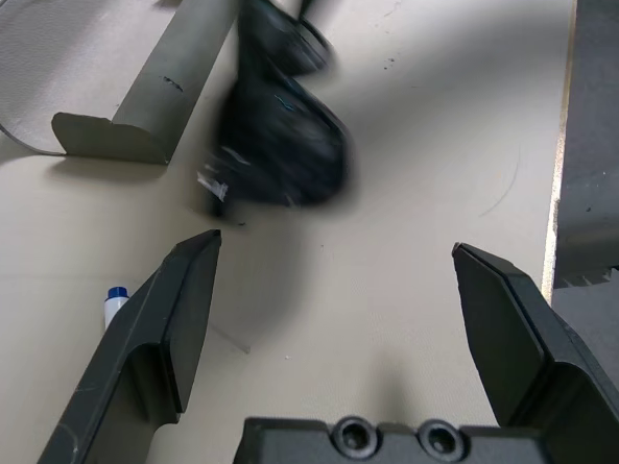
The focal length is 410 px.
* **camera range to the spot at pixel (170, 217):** 7.3 in
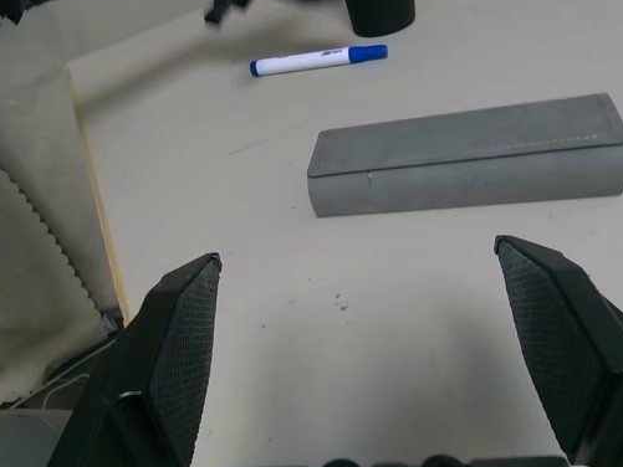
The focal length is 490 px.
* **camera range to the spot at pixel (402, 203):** 9.7 in
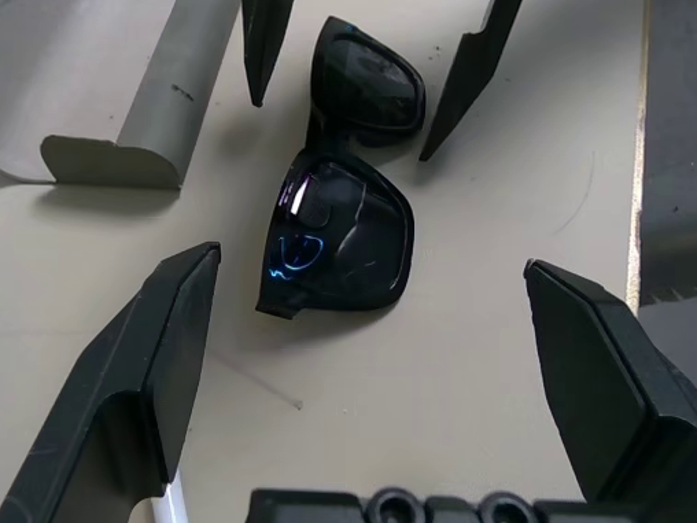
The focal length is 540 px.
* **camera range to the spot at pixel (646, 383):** 3.3 in
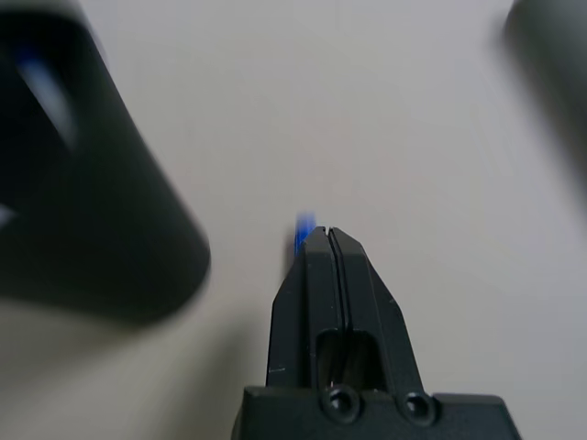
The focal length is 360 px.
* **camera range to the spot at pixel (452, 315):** 5.7 in
